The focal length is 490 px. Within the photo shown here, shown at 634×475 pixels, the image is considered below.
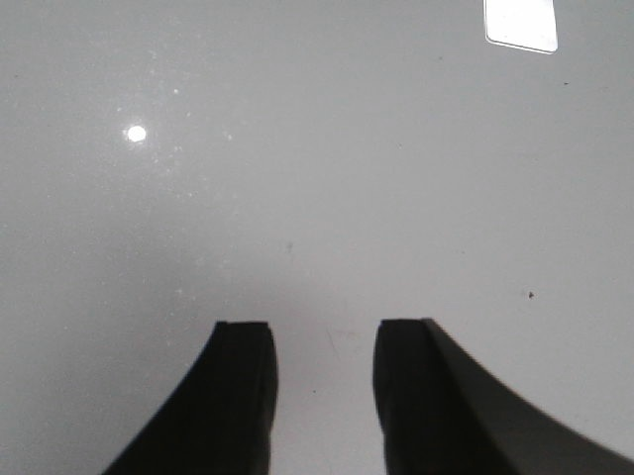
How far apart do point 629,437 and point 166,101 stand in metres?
0.339

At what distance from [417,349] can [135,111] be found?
0.266m

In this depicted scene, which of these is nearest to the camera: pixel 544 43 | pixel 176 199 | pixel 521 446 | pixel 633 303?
pixel 521 446

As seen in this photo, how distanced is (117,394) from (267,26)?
257 mm

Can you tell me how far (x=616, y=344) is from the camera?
0.297m

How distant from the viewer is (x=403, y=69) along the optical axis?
35.2 cm

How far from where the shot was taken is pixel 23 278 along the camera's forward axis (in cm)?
26.0

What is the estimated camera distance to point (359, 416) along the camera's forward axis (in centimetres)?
25.9

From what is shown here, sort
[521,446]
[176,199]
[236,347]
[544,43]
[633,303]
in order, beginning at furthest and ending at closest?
[544,43], [633,303], [176,199], [236,347], [521,446]

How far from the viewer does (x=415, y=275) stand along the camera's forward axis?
0.964ft

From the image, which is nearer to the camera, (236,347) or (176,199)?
(236,347)

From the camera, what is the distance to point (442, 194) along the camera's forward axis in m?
0.318

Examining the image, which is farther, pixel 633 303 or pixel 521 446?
pixel 633 303

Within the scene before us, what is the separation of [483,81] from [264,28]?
0.163 metres

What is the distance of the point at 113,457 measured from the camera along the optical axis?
236mm

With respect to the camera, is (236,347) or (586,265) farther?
(586,265)

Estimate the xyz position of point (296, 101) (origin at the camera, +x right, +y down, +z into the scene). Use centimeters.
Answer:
(-1.2, -8.4, 32.8)

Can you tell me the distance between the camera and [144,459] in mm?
70

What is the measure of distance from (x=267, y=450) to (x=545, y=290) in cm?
25.9

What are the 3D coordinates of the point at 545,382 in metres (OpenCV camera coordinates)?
(0.132, 0.089, 0.281)

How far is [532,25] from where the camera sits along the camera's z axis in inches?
15.32

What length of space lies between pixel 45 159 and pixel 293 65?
16.8cm

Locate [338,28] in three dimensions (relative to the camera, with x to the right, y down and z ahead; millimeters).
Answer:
(18, -144, 358)
